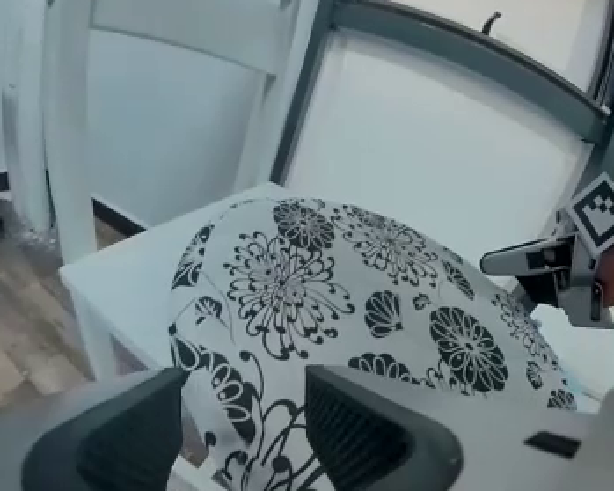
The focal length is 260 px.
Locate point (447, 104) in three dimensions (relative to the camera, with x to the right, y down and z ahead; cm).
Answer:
(41.6, -39.1, 69.6)

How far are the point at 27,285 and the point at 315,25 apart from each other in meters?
1.114

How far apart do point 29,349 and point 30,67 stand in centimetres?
77.3

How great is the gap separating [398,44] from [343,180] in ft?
1.444

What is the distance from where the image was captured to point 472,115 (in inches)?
27.13

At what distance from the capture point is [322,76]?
75.0 cm

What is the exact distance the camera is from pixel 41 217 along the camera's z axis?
61.0 cm

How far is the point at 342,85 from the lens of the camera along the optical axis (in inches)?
29.41

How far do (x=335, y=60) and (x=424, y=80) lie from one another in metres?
0.266

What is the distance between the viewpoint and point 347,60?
0.712m

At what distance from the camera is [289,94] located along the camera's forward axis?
68.2cm

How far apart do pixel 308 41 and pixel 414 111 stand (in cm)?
35.7

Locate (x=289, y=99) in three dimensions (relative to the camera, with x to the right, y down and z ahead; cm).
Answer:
(-3.6, -41.2, 69.5)

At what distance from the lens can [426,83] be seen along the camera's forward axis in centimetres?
68.8

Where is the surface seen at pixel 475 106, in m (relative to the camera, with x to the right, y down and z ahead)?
(0.495, -0.382, 0.677)

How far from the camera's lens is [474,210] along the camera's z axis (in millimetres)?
795

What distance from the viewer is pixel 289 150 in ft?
2.642

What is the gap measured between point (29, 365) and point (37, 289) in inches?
9.51
